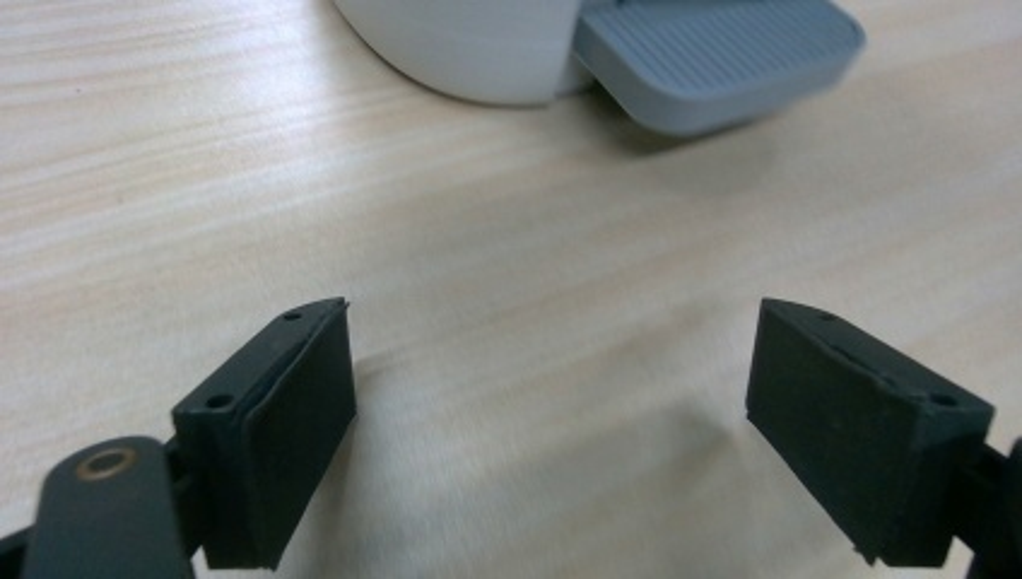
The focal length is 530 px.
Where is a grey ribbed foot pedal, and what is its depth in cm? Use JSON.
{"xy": [700, 63], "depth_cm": 12.0}
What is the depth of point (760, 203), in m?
0.144
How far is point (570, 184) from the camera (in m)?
0.140
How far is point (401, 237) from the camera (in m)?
0.125
